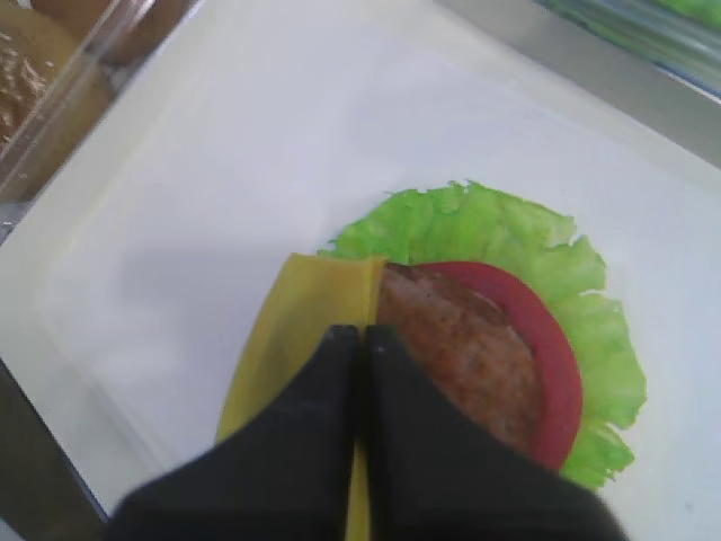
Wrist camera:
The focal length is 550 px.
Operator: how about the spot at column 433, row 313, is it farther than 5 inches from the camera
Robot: Yes
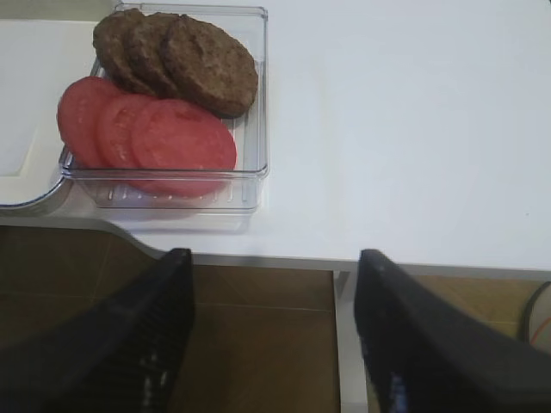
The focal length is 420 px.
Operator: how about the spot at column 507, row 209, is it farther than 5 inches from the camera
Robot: Yes
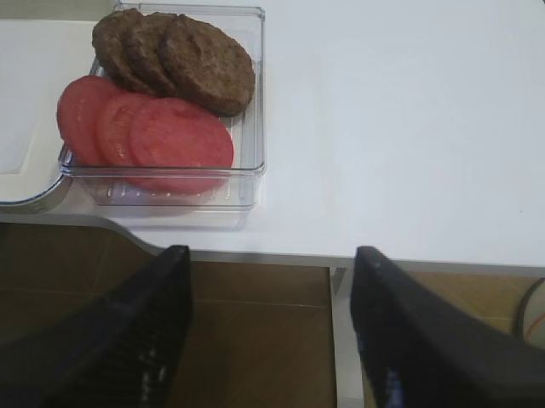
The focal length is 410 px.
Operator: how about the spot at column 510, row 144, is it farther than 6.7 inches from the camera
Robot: Yes
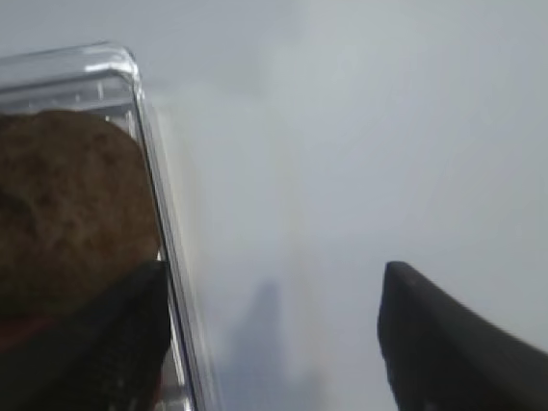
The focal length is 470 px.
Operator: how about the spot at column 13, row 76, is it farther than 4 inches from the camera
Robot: Yes
